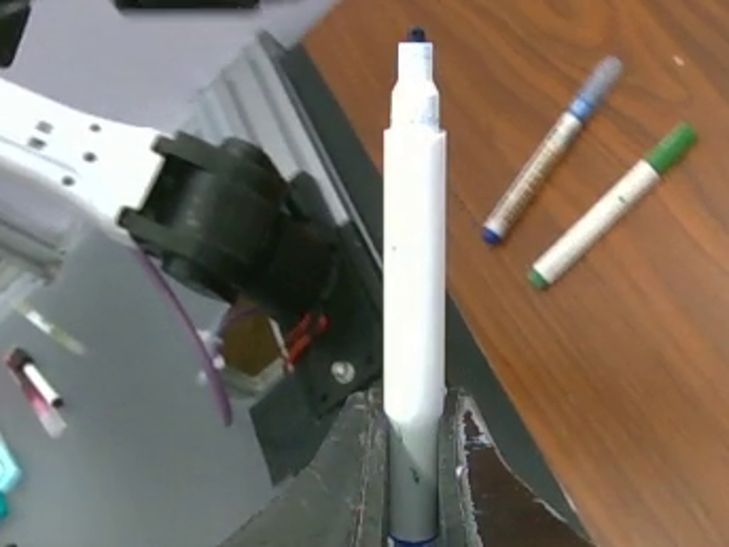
[request] Depth of pixel [613, 384] from the viewer? A rough figure will do. Spell it out.
[reply] forty-three centimetres
[request] please estimate depth for pixel [702, 539]
A rough figure will do. Spell it out.
[reply] thirty-seven centimetres
[request] How far is pixel [482, 236] from where the picture was taken? A rough figure will do. Spell it out.
[reply] fifty-two centimetres
[request] Depth reading at pixel [47, 276]? A rough figure will do. Spell it out.
[reply] eighty-two centimetres
